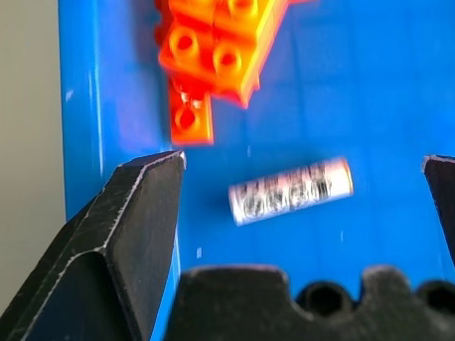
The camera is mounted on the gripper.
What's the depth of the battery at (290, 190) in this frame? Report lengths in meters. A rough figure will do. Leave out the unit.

0.14

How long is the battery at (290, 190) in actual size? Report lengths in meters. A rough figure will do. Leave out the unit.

0.05

